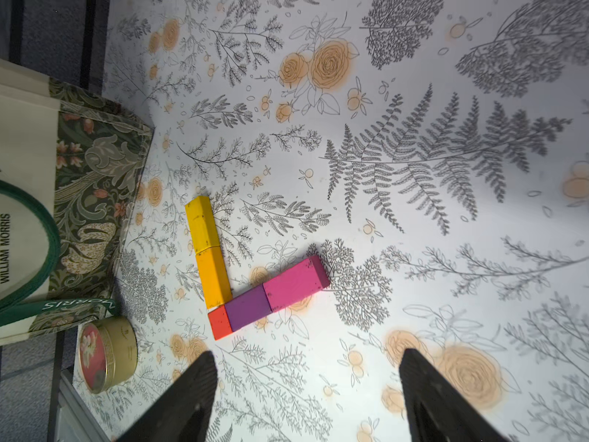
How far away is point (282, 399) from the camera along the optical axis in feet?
0.809

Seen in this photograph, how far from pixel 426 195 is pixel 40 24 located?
63.6 centimetres

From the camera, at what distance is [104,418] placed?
0.457m

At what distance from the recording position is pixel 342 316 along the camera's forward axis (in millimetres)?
212

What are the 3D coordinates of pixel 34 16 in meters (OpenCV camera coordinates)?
(-0.418, -0.306, 0.422)

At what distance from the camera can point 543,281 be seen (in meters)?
0.142

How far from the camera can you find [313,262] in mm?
211

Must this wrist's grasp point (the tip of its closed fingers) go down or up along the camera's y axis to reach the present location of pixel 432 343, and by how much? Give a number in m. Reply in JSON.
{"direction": "down", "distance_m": 0.032}

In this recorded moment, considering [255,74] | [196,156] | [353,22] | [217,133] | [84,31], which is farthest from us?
[84,31]

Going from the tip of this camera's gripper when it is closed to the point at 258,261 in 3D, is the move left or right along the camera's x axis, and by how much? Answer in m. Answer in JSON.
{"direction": "left", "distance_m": 0.042}

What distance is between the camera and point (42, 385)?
21.56 inches

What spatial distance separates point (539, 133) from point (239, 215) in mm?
253

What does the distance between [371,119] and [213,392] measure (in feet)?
0.641

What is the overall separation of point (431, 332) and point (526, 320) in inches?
2.19

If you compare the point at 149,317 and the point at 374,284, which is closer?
the point at 374,284

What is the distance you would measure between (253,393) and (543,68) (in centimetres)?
34.7

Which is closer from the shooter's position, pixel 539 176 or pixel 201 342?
pixel 539 176

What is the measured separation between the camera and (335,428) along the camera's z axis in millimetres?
215

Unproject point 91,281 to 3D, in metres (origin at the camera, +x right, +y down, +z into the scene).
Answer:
(-0.317, 0.089, 0.403)

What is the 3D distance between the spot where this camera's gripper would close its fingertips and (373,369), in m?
0.133

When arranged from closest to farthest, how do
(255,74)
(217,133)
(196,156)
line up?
(255,74), (217,133), (196,156)

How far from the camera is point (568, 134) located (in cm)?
13.6

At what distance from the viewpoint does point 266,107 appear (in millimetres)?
256

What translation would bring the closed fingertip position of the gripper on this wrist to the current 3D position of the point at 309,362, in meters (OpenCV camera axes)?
(0.009, 0.072, 0.135)

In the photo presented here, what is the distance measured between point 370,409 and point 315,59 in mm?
285

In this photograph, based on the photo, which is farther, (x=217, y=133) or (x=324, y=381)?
(x=217, y=133)

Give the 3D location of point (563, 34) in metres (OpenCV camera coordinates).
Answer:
(0.157, -0.102, 0.138)
